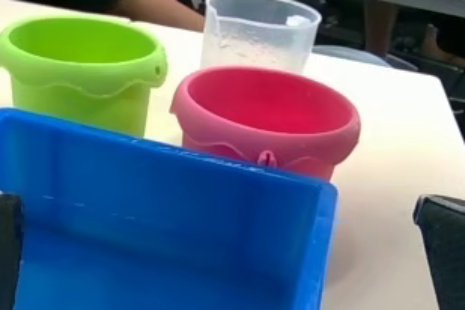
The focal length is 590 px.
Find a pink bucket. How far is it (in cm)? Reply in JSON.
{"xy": [282, 119], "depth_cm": 39.7}
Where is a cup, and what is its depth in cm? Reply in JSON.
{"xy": [77, 69], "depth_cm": 35.1}
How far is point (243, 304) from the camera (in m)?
0.317
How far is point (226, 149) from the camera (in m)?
0.317
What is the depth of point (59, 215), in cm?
34.3
